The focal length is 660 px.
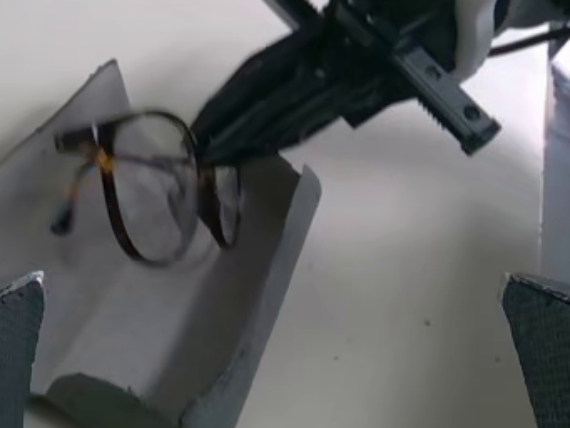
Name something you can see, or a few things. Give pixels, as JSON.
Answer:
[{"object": "wire-framed glasses", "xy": [156, 184]}]

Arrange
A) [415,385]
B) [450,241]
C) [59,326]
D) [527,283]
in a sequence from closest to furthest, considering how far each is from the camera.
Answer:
[527,283]
[59,326]
[415,385]
[450,241]

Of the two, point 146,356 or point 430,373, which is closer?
point 146,356

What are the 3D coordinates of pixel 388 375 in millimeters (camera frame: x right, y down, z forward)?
(42, 67, 277)

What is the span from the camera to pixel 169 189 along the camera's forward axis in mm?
281

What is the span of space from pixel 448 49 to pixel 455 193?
169mm

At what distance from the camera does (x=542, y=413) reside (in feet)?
0.31

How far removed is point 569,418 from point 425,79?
0.16 metres

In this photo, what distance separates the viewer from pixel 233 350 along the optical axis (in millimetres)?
218

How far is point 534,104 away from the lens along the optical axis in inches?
21.29

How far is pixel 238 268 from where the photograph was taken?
27.1 cm

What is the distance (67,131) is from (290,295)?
11.3 centimetres

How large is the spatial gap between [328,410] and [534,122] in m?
0.35

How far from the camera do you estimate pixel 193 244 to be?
272mm

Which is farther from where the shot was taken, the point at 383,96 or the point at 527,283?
the point at 383,96

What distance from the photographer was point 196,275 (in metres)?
0.26

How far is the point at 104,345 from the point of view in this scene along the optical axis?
22.4 centimetres

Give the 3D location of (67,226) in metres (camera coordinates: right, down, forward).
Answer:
(-0.084, 0.005, 0.249)
